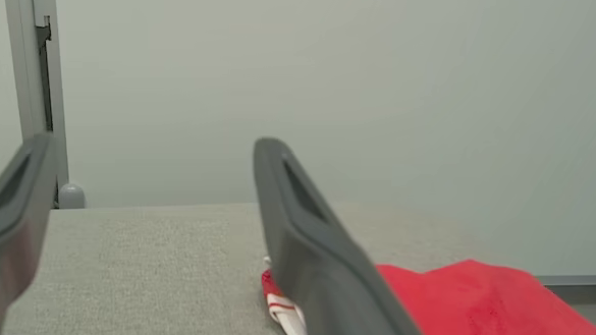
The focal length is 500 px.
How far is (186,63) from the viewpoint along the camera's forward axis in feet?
2.205

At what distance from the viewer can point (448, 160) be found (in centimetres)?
83.9

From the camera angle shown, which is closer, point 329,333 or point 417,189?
point 329,333

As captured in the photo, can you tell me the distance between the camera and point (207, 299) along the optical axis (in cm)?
34.7

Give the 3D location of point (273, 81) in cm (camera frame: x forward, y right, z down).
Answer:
(71.6, -3.4, -12.2)

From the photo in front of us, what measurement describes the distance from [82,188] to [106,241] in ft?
1.179

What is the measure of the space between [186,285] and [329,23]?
458 millimetres

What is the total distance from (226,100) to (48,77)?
259 millimetres

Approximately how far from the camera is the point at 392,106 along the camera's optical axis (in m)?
0.777

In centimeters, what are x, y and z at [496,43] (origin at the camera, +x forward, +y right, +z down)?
(77.1, 26.8, -17.6)

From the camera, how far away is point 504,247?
0.936 metres

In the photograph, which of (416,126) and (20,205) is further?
(416,126)

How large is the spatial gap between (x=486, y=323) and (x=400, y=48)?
478mm

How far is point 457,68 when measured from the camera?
30.48 inches

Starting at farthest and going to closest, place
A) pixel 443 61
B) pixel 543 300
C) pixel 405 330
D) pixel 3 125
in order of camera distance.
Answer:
pixel 443 61
pixel 3 125
pixel 543 300
pixel 405 330

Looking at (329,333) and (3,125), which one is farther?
(3,125)

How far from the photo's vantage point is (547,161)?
88.0 centimetres

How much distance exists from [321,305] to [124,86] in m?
0.647

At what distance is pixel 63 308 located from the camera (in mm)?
313

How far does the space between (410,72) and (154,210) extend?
1.455ft

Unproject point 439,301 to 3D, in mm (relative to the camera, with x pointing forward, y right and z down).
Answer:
(349, 84, 82)

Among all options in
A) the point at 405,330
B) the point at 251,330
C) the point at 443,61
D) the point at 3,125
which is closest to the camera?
the point at 405,330

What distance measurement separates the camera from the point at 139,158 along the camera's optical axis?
717 millimetres
